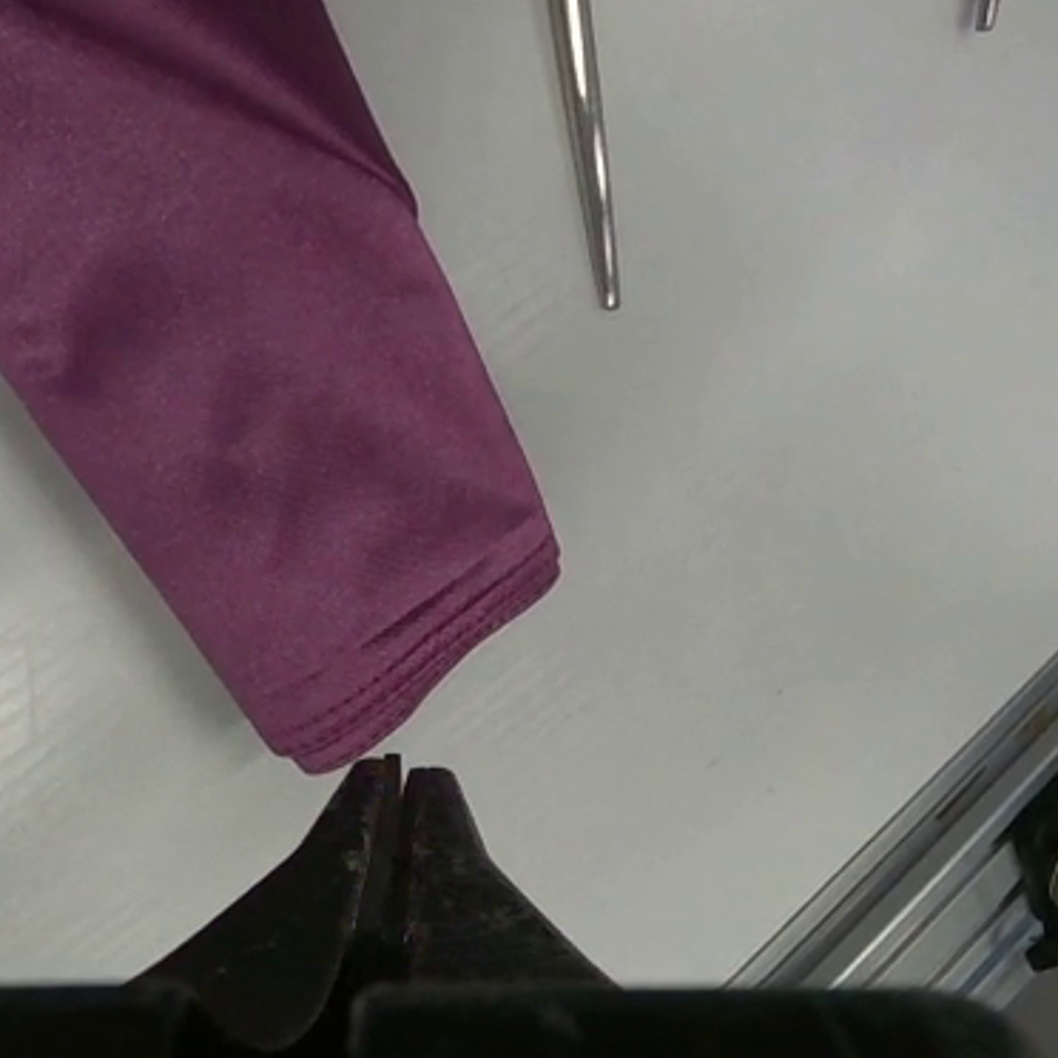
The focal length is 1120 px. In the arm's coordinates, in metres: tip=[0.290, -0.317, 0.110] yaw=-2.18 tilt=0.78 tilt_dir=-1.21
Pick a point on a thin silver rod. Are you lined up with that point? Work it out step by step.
Thin silver rod: pixel (570, 7)
Going straight down, the gripper lands at: (241, 666)
Offset right in the picture ≈ 0.089 m
Offset up in the picture ≈ 0.126 m
Picture right, in the arm's axes = (cos(yaw), sin(yaw)) = (cos(-2.18), sin(-2.18)) = (-0.572, -0.820)
Picture up, in the arm's axes = (-sin(yaw), cos(yaw)) = (0.820, -0.572)
Move = offset right × picture right + offset up × picture up = 0.089 × (-0.572, -0.820) + 0.126 × (0.820, -0.572) = (0.052, -0.145) m
New position = tip + move = (0.290, -0.317) + (0.052, -0.145) = (0.342, -0.462) m
Distance to move = √(0.052² + (-0.145)²) = 0.154 m
Lined up (within 0.02 m)? 0.154 ≥ 0.02, so no
